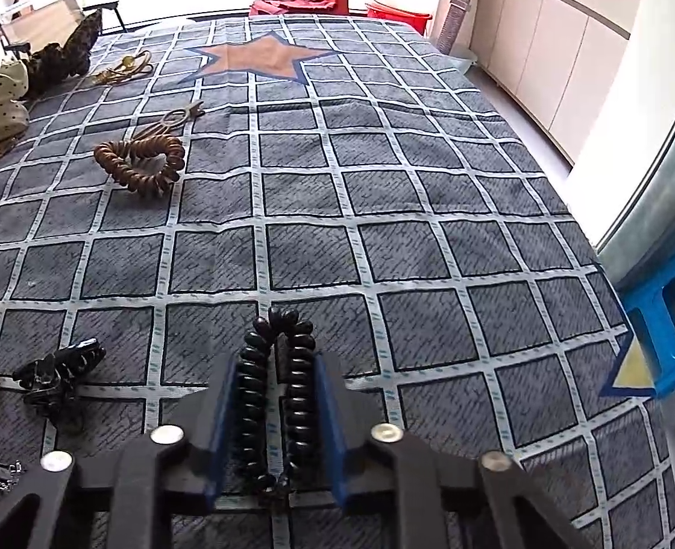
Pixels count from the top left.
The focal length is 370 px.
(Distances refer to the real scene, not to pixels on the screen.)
> How far is pixel 175,456 to pixel 112,236? Reply in plain English.
Roughly 0.129 m.
> Pixel 47,244 from pixel 502,345, distance? Reply in plain English.
roughly 0.224 m
> How far is pixel 9,402 located from pixel 88,186? Reply in plain English.
Best guess: 0.132 m.
> What distance separates pixel 112,236 from the camera? Reply in plain English.
It's roughly 0.155 m from the lens.
> Depth reading at pixel 47,244? Reply in plain English.
About 0.147 m.
> Compute the depth of pixel 175,456 in camera coordinates. Reply in plain English.
Pixel 175,456 sits about 0.068 m away.
> What's the range from the camera to pixel 502,345? Reply in plain English.
Estimated at 0.147 m.
